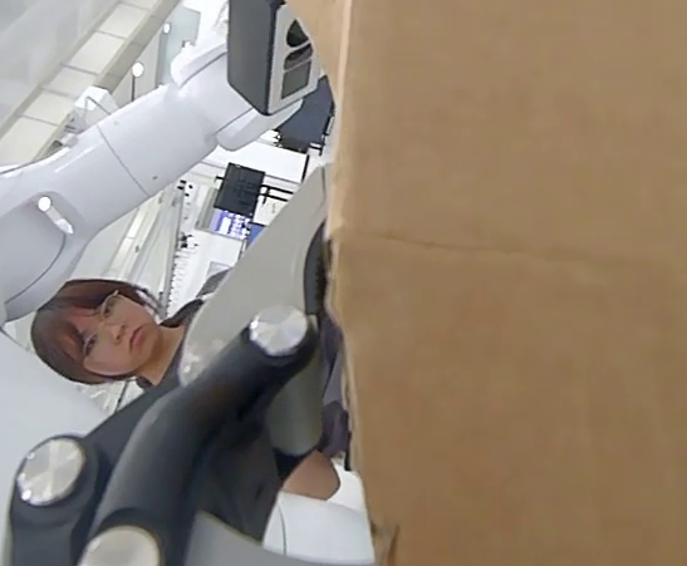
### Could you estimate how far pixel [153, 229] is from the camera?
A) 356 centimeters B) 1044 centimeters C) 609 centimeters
C

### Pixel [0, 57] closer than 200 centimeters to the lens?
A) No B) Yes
A

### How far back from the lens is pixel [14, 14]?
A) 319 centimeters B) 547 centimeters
B

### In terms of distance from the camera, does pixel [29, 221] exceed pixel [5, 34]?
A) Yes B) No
B

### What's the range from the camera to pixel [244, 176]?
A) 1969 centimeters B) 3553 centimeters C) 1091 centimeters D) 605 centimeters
D

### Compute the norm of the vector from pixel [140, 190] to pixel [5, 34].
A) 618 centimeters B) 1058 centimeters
A

